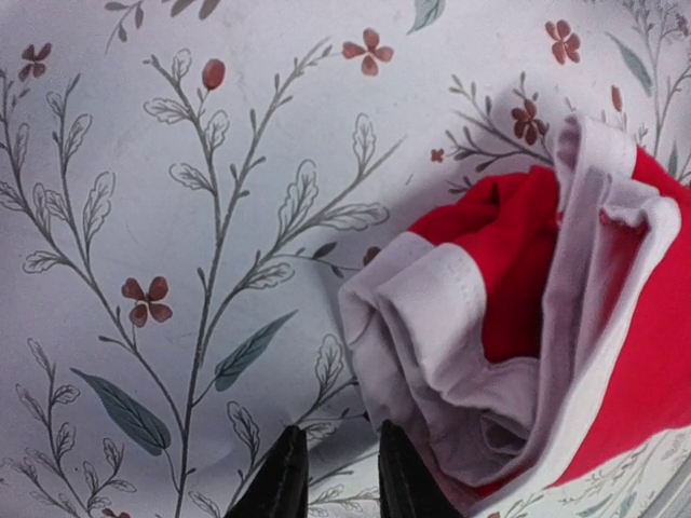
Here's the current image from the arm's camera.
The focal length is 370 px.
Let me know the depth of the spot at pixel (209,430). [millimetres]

90

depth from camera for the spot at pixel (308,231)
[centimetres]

9

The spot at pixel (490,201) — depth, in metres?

0.08

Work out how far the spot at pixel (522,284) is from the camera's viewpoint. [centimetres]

8

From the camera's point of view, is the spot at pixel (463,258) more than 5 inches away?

no

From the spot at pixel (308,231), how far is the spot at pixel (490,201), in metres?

0.04

